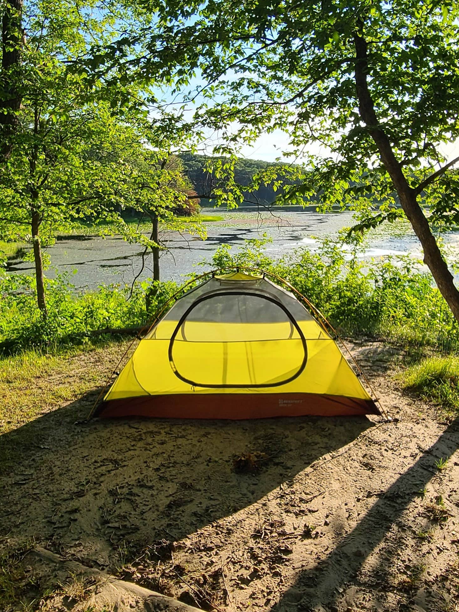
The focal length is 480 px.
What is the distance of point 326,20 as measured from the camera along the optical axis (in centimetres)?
322

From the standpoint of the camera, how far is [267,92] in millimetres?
5123

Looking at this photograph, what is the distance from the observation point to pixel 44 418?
478 cm

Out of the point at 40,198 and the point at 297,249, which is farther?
the point at 297,249

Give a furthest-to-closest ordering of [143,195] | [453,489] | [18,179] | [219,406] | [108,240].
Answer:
1. [108,240]
2. [143,195]
3. [18,179]
4. [219,406]
5. [453,489]

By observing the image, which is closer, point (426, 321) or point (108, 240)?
point (426, 321)

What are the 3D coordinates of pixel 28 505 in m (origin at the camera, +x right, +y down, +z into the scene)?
(-1.32, 1.28, 3.40)

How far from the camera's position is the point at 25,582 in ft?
8.86

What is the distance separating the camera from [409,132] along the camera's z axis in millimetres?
4471

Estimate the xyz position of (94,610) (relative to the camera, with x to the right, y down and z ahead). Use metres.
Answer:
(-0.64, 1.44, 2.53)

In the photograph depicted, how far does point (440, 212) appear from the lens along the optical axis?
5.01 metres

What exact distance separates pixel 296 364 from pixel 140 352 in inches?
60.3

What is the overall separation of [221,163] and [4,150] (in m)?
3.64

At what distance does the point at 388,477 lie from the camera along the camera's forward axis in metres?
3.71

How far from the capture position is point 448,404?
16.5ft

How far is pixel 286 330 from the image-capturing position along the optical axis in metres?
4.90

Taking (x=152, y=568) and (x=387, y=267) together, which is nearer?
(x=152, y=568)

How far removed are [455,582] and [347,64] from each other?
461cm

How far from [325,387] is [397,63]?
3243mm

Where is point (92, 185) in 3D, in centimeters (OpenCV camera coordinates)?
(-262, -242, 909)

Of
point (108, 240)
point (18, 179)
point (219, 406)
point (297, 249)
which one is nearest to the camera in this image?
point (219, 406)

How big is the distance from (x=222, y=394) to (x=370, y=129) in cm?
305

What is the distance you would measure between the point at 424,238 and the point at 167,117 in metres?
3.05
